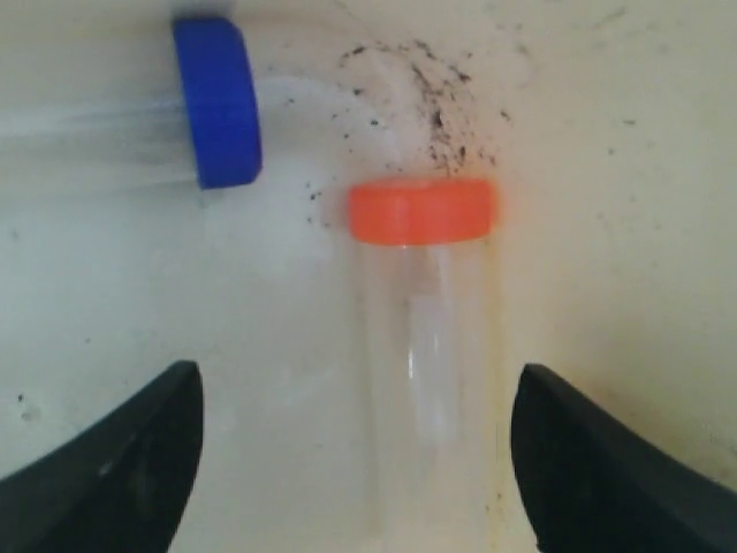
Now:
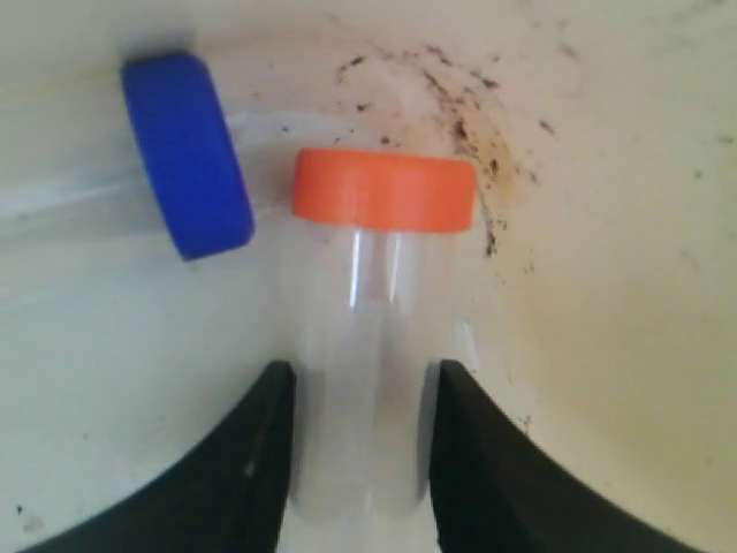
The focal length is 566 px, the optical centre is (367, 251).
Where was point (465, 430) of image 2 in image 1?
on the gripper
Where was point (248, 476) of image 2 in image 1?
on the gripper
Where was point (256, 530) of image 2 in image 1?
on the gripper
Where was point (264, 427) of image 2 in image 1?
on the gripper
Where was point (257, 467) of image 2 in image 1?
on the gripper
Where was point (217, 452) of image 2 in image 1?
on the gripper
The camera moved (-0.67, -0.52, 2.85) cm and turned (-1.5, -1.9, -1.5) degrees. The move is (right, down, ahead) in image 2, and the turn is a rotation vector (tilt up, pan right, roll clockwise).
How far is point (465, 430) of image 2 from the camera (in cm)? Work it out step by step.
Same point in image 1: it moves with the camera, so can't triangulate
Depth by eye ~ 9.0 cm
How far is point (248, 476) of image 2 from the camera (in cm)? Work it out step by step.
Same point in image 1: it moves with the camera, so can't triangulate
Depth by eye ~ 7.6 cm
